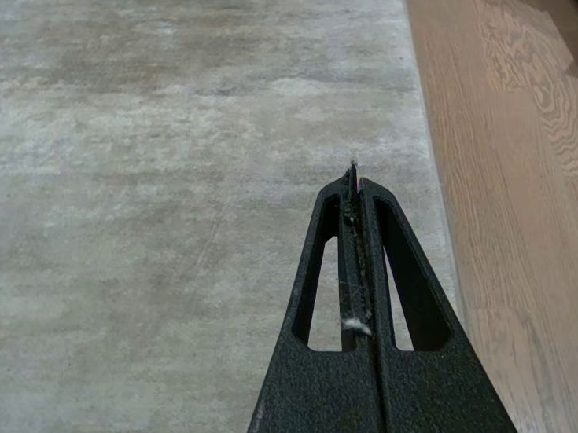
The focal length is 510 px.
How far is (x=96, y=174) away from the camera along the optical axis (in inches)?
44.15

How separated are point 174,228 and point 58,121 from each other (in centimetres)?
48.5

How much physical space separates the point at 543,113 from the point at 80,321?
3.559 feet

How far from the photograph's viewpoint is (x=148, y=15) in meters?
1.576

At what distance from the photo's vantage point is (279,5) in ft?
5.184

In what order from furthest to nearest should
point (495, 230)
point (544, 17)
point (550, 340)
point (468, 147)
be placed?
point (544, 17) > point (468, 147) > point (495, 230) > point (550, 340)

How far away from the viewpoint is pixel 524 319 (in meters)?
0.829

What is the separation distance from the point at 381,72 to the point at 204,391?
908 millimetres

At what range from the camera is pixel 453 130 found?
115.4 cm

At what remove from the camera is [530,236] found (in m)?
0.940

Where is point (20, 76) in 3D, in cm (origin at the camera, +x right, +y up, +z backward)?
(-71.7, 37.5, -139.4)

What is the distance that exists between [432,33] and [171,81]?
739 mm

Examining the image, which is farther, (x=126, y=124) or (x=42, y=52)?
(x=42, y=52)

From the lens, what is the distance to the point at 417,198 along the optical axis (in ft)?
3.331

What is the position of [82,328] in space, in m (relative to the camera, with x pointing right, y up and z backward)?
(-0.350, -0.190, -0.878)

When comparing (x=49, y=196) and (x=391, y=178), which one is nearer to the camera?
(x=391, y=178)

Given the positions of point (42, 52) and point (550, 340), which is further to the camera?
point (42, 52)

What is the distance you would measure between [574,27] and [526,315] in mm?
1007

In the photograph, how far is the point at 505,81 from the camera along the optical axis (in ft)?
4.153

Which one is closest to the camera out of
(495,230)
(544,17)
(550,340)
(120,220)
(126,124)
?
(550,340)

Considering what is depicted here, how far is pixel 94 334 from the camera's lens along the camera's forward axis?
0.870 metres

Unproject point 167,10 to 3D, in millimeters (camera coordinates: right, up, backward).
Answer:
(-372, 637, -1592)

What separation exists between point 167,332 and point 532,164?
812 millimetres
